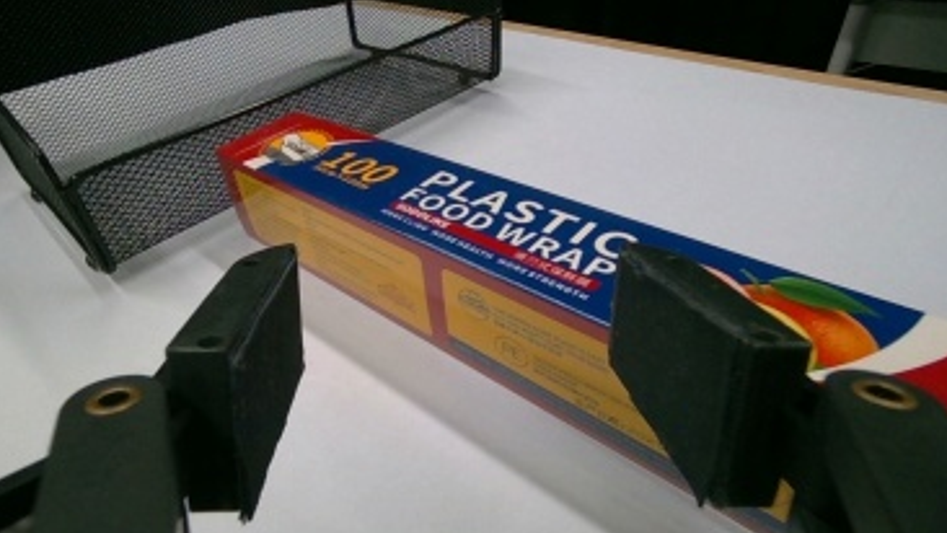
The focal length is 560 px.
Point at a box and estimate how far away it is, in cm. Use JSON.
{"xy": [479, 257], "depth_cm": 18.4}
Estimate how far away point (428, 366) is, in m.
0.220
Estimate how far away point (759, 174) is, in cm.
30.5
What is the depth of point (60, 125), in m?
0.413
